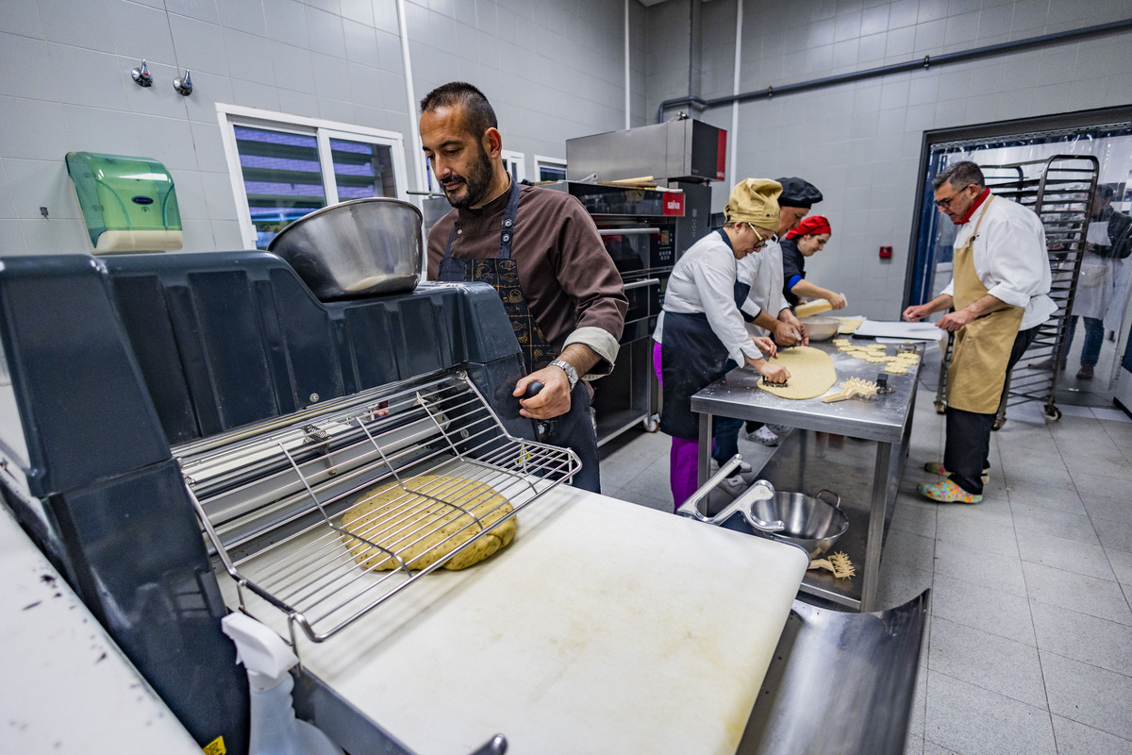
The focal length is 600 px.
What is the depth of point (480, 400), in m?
1.01
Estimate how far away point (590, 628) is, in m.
0.73
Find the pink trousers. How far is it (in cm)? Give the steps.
Pixel: (679, 454)
Edges: (657, 343), (687, 498)
Size in the image = sqrt((687 - 657)^2 + (498 - 343)^2) = 158 px
Real size ≈ 58.8 cm
Depth = focal length * real size / size in the image = 600 * 58.8 / 158 = 223.3 cm
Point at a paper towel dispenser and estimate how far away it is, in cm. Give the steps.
Pixel: (125, 202)
Edges: (67, 153), (180, 247)
Size in the image = sqrt((180 - 67)^2 + (247 - 153)^2) = 147 px
Real size ≈ 44.1 cm
Depth = focal length * real size / size in the image = 600 * 44.1 / 147 = 180.0 cm
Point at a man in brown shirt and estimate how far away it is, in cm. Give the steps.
Pixel: (525, 265)
Edges: (443, 85), (596, 489)
Size in the image = sqrt((596 - 443)^2 + (489 - 85)^2) = 432 px
Real size ≈ 99.9 cm
Depth = focal length * real size / size in the image = 600 * 99.9 / 432 = 138.8 cm
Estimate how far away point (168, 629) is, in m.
0.67
